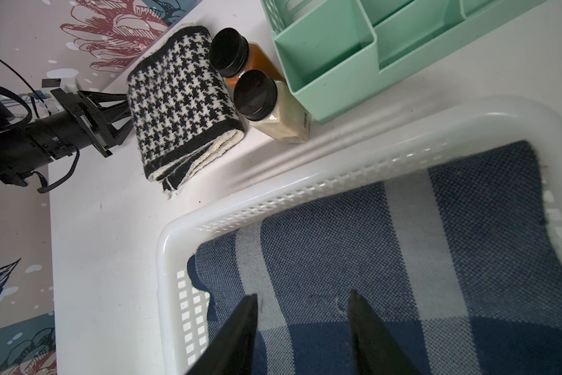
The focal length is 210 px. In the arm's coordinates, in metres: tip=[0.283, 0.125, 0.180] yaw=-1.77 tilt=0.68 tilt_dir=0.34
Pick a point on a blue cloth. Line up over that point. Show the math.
Blue cloth: at (436, 240)
Where the gripper would land: (341, 262)
Offset right in the image ≈ 0.066 m
Offset up in the image ≈ 0.021 m
Image right, in the arm's axes = (cos(yaw), sin(yaw)) = (cos(-1.77), sin(-1.77)) = (-0.198, -0.980)
Image up, in the arm's axes = (-sin(yaw), cos(yaw)) = (0.980, -0.198)
Move = offset right × image right + offset up × image up = 0.066 × (-0.198, -0.980) + 0.021 × (0.980, -0.198) = (0.008, -0.069) m
Goal = tip + move = (0.283, 0.125) + (0.008, -0.069) = (0.291, 0.056) m
Distance to move = √(0.008² + (-0.069)²) = 0.069 m
Lined up to begin with (within 0.02 m)? 0.069 ≥ 0.02, so no
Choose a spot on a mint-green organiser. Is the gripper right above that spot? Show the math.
Mint-green organiser: at (350, 46)
Where the gripper would land: (341, 262)
Offset right in the image ≈ 0.002 m
Offset up in the image ≈ 0.223 m
Image right, in the arm's axes = (cos(yaw), sin(yaw)) = (cos(-1.77), sin(-1.77)) = (-0.198, -0.980)
Image up, in the arm's axes = (-sin(yaw), cos(yaw)) = (0.980, -0.198)
Move = offset right × image right + offset up × image up = 0.002 × (-0.198, -0.980) + 0.223 × (0.980, -0.198) = (0.218, -0.046) m
Goal = tip + move = (0.283, 0.125) + (0.218, -0.046) = (0.501, 0.079) m
Distance to move = √(0.218² + (-0.046)²) = 0.223 m
Lined up (within 0.02 m)? 0.223 ≥ 0.02, so no
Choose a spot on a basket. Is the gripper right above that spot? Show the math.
Basket: at (477, 127)
Where the gripper would land: (341, 262)
Offset right in the image ≈ 0.093 m
Offset up in the image ≈ 0.091 m
Image right, in the arm's axes = (cos(yaw), sin(yaw)) = (cos(-1.77), sin(-1.77)) = (-0.198, -0.980)
Image up, in the arm's axes = (-sin(yaw), cos(yaw)) = (0.980, -0.198)
Move = offset right × image right + offset up × image up = 0.093 × (-0.198, -0.980) + 0.091 × (0.980, -0.198) = (0.071, -0.109) m
Goal = tip + move = (0.283, 0.125) + (0.071, -0.109) = (0.354, 0.016) m
Distance to move = √(0.071² + (-0.109)²) = 0.130 m
Lined up (within 0.02 m)? 0.130 ≥ 0.02, so no
